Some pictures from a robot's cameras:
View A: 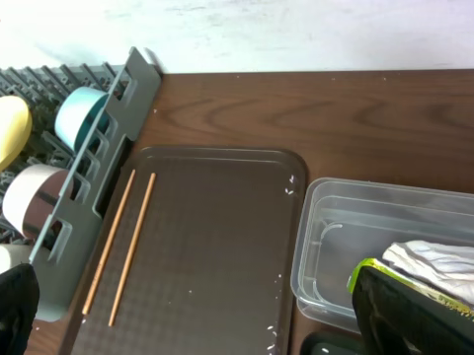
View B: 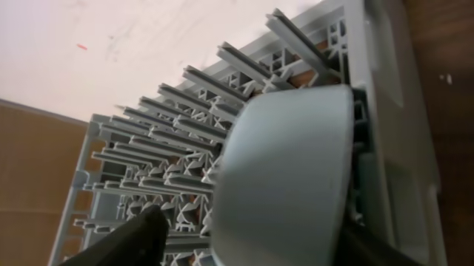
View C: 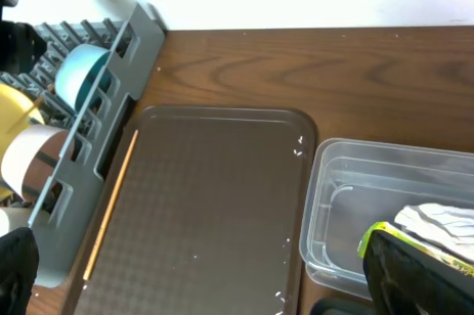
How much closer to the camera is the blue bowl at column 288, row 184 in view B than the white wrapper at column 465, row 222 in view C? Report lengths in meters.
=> 0.26
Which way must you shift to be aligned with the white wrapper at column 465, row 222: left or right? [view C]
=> right
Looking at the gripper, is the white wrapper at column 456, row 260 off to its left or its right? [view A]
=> right
